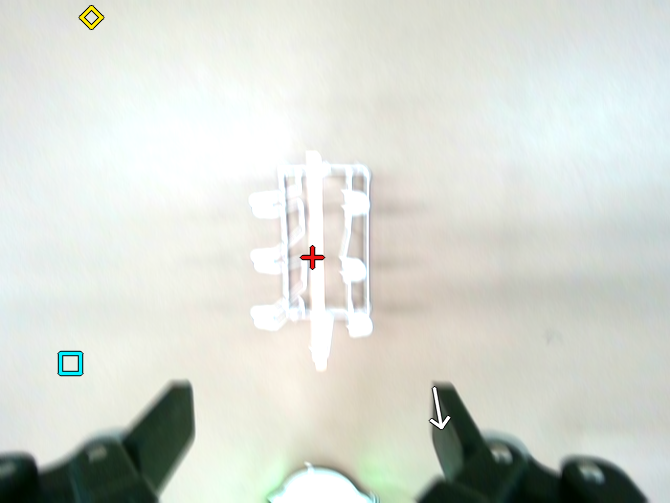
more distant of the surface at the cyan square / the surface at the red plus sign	the surface at the cyan square
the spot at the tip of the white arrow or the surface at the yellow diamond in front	the spot at the tip of the white arrow
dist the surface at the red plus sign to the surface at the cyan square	53.1 cm
